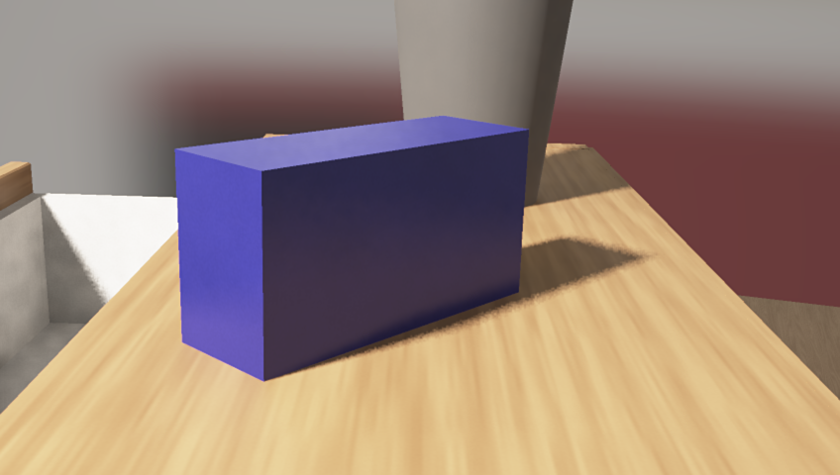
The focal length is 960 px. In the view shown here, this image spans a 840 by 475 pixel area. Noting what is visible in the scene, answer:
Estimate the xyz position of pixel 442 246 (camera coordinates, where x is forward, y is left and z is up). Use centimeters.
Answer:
(27.3, -0.6, -0.3)

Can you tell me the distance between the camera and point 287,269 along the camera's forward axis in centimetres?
23.2

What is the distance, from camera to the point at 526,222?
39.4 cm

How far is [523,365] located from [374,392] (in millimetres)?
42

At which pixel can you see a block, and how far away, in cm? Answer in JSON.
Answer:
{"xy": [345, 237], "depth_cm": 24.4}

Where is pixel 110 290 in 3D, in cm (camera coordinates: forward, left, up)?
(57.0, 18.3, -3.1)

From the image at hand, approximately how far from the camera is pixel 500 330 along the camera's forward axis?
0.896ft

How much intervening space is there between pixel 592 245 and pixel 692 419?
0.478 ft

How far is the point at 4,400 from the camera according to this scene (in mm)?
473

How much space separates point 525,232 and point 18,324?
0.307 m

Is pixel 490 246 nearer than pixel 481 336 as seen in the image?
No

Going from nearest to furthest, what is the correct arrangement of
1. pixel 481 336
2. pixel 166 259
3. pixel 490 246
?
pixel 481 336 < pixel 490 246 < pixel 166 259

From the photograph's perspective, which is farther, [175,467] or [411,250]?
[411,250]

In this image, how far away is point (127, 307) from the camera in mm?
281

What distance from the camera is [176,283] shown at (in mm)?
303

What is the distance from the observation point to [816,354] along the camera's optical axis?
3885mm

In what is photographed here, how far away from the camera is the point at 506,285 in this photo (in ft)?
0.985

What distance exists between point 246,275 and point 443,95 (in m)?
0.185
